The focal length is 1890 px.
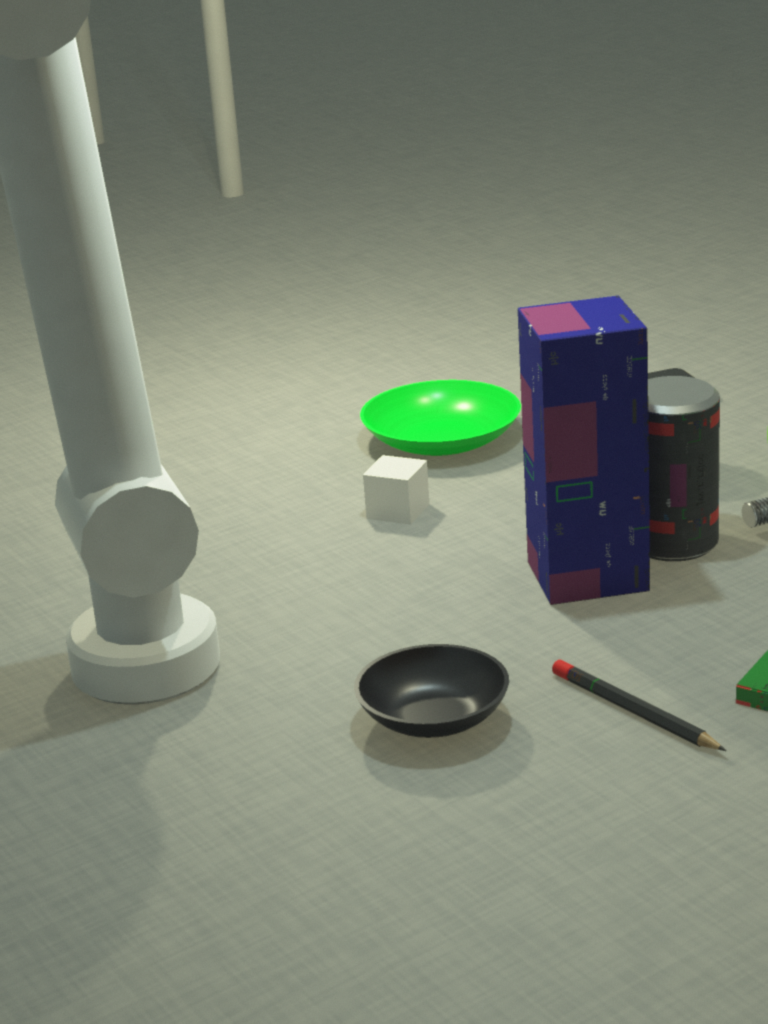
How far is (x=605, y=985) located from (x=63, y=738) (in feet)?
1.37

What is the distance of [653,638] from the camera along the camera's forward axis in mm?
1276

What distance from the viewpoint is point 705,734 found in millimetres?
1147

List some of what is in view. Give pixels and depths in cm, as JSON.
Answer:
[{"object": "box", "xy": [585, 448], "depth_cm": 128.1}]

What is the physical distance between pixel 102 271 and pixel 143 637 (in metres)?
0.25

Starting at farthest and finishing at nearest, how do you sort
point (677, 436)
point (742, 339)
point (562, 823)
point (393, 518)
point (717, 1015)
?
1. point (742, 339)
2. point (393, 518)
3. point (677, 436)
4. point (562, 823)
5. point (717, 1015)

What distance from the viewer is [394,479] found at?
145.0 cm

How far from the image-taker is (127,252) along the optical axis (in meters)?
2.16

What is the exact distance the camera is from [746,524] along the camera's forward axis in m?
1.41

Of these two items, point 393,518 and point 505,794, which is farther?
point 393,518

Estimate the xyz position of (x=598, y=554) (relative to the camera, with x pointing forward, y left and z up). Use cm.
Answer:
(131.7, -14.9, -3.0)

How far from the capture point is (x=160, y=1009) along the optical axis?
0.97 metres

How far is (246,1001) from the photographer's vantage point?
3.174 feet

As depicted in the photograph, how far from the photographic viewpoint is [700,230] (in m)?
2.08

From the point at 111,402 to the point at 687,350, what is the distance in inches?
29.28

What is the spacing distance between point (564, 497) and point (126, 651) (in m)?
0.31

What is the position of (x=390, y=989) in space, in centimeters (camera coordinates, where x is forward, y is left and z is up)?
(96.8, -0.3, -24.5)

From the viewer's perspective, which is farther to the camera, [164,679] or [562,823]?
[164,679]
